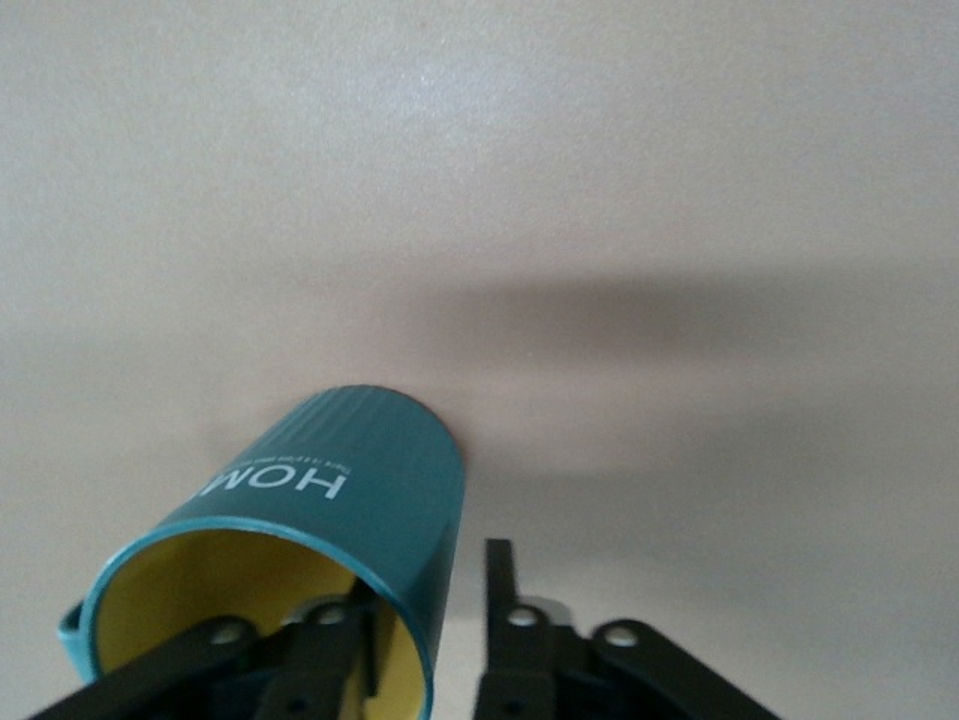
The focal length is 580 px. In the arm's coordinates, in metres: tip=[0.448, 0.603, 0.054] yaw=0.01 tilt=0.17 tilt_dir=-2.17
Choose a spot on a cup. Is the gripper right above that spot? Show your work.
Cup: pixel (354, 497)
Spot straight below the gripper: (445, 573)
Error right in the image ~ -0.019 m
Error up in the image ~ 0.031 m
Image right, in the arm's axes = (cos(yaw), sin(yaw)) = (cos(0.01), sin(0.01)) = (1.000, 0.010)
Image up, in the arm's axes = (-sin(yaw), cos(yaw)) = (-0.010, 1.000)
Move = error right * image right + error up * image up = -0.019 * (1.000, 0.010) + 0.031 * (-0.010, 1.000) = (-0.019, 0.031) m
Goal = tip + move = (0.448, 0.603) + (-0.019, 0.031) = (0.429, 0.634) m
Distance to move = sqrt((-0.019)**2 + 0.031**2) = 0.036 m
Lined up (within 0.02 m)? 0.036 >= 0.02, so no
